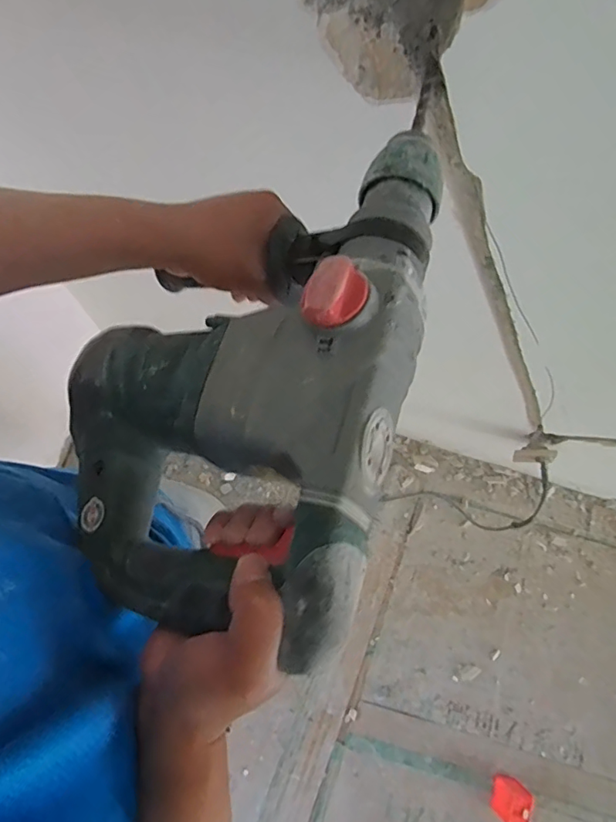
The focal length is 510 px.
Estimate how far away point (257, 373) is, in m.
0.307
